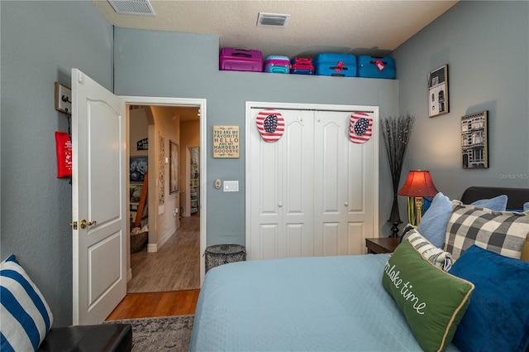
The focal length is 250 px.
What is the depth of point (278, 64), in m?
2.900
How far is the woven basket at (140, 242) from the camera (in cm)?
406.6
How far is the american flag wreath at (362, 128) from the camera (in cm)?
298.8
